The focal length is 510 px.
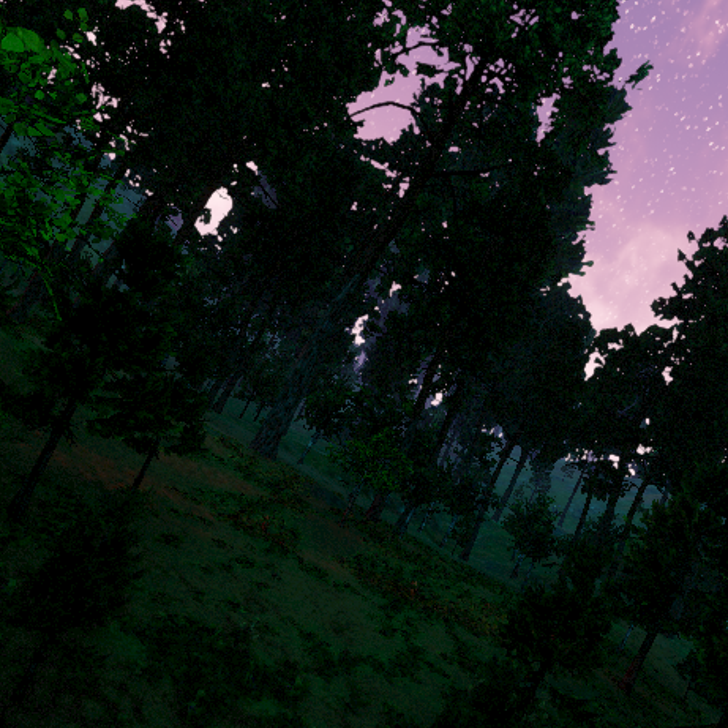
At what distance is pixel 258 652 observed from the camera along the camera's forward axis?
12420 millimetres

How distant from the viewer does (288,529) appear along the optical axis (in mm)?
23387

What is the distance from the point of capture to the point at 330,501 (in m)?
30.6

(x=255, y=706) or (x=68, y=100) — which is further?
(x=68, y=100)

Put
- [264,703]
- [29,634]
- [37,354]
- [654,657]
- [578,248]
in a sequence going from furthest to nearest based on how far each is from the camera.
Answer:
[578,248], [654,657], [37,354], [264,703], [29,634]

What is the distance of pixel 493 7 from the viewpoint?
92.5ft

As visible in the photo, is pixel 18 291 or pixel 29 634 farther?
pixel 18 291

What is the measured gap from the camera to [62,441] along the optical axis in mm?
22434

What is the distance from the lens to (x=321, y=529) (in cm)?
2479

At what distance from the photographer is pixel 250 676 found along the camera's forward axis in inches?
426

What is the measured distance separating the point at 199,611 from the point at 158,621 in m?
1.50

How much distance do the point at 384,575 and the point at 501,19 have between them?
29703mm

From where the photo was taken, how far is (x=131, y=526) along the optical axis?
16708 millimetres

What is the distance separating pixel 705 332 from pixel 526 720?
37572 millimetres

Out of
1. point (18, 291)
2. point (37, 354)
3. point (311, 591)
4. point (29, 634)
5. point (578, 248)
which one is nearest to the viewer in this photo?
point (29, 634)

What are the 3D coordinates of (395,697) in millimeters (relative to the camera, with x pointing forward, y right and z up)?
(13139, 864, -9251)

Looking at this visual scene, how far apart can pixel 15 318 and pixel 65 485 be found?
1414cm

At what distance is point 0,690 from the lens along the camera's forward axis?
8077mm

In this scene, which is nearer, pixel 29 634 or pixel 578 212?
pixel 29 634

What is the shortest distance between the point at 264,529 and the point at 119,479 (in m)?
6.33

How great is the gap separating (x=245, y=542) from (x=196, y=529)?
2065mm

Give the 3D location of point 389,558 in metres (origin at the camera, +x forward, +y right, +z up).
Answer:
(25.30, 1.32, -10.13)

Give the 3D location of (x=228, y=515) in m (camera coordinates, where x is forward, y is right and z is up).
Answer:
(22.34, -5.99, -6.80)
